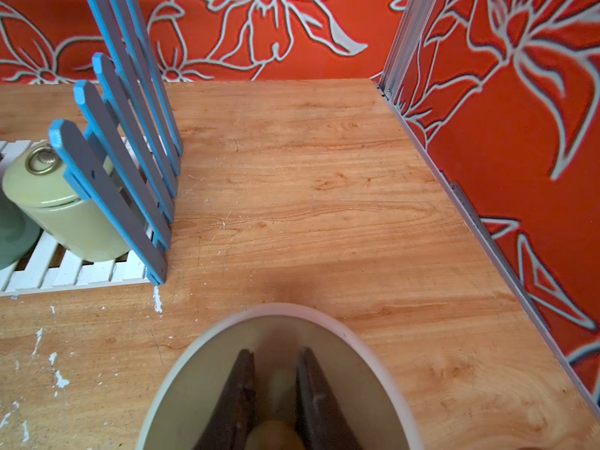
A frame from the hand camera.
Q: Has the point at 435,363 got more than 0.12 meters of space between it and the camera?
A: Yes.
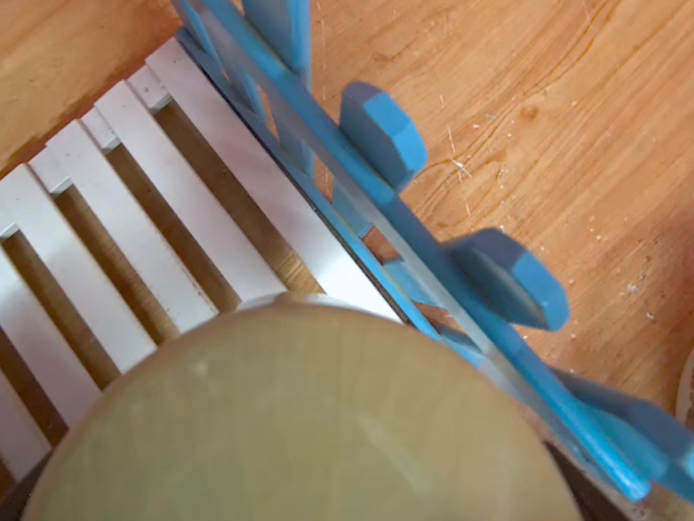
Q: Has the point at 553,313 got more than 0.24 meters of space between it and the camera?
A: No.
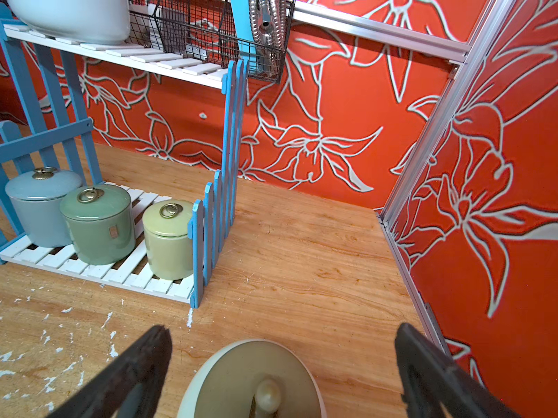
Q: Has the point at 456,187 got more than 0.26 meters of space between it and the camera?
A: Yes.
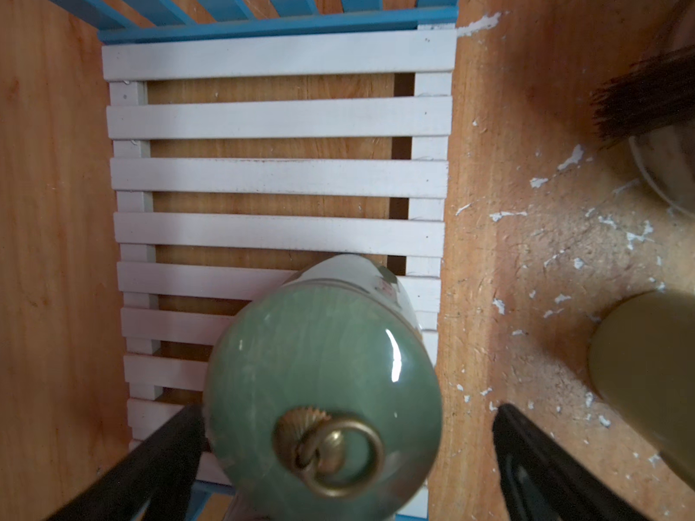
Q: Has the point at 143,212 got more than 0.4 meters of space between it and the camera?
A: No.
